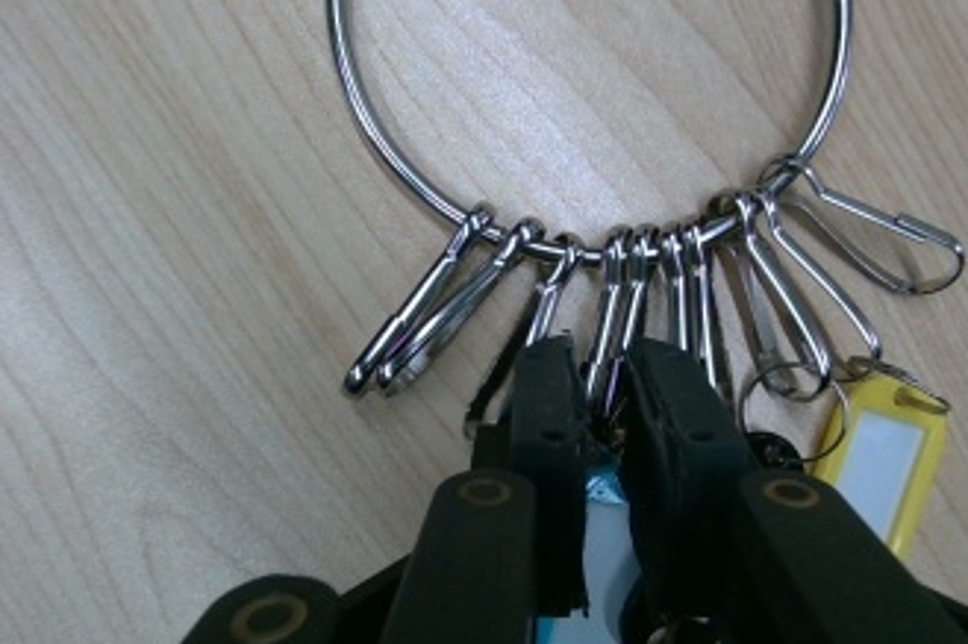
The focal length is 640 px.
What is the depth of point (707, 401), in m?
0.08
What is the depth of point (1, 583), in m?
0.11
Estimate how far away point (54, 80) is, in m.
0.10
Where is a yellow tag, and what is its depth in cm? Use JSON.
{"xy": [881, 469], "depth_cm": 11.7}
